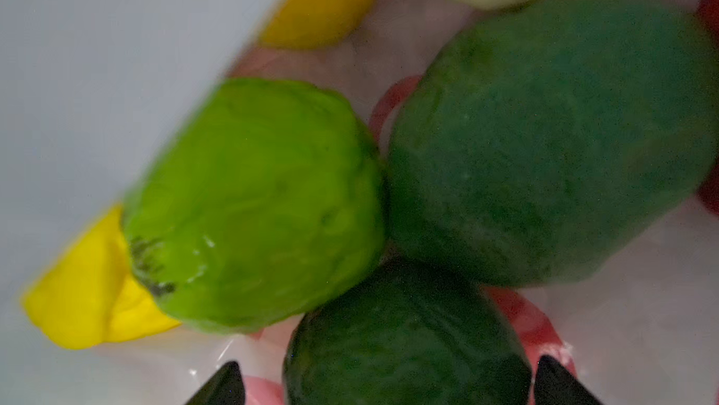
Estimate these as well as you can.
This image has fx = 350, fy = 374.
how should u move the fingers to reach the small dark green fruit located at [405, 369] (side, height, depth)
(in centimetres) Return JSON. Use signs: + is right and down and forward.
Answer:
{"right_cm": 0.6, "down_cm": -1.3, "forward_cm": -0.7}
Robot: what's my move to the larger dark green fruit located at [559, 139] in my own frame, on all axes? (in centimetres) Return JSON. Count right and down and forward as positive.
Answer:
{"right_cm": 3.6, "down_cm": -6.2, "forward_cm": 0.3}
